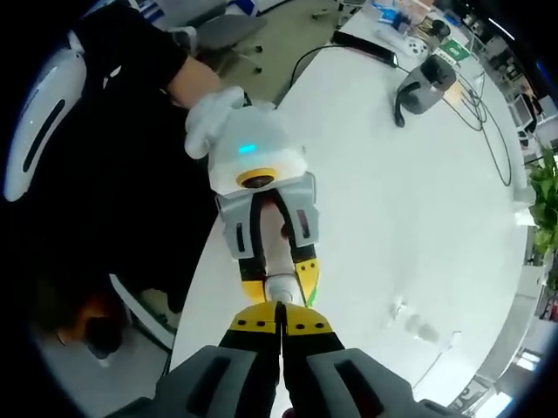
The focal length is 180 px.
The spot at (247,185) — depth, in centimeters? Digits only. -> 12.2
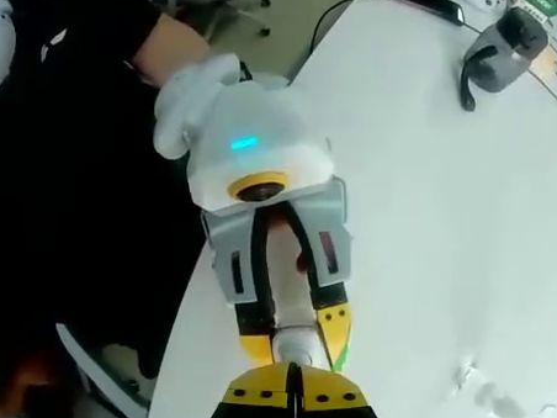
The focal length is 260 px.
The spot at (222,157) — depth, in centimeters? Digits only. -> 10.2
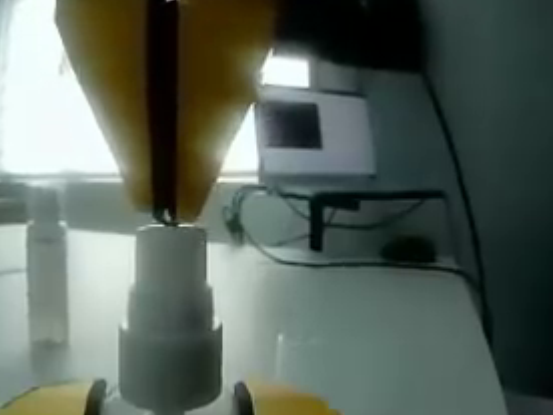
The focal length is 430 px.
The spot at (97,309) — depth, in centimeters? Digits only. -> 37.1
